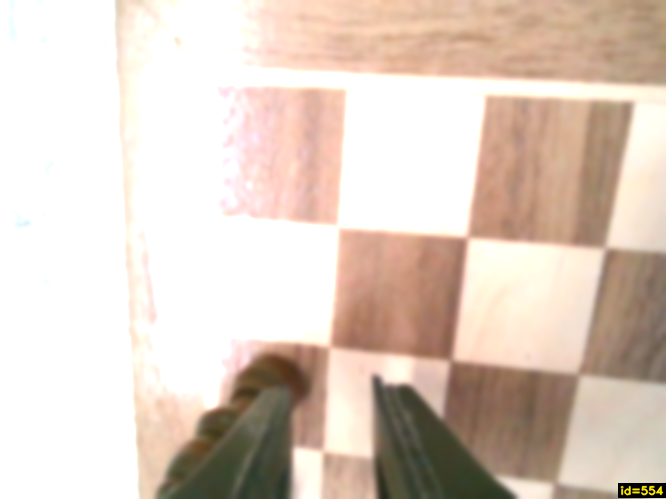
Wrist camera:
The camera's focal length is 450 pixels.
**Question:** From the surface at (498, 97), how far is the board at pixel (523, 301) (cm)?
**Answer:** Approx. 4.6 centimeters

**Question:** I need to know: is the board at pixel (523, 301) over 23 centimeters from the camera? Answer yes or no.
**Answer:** No

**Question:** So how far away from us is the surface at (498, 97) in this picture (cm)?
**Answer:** Approx. 9.4 centimeters

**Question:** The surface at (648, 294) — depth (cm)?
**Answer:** Approx. 9.8 centimeters

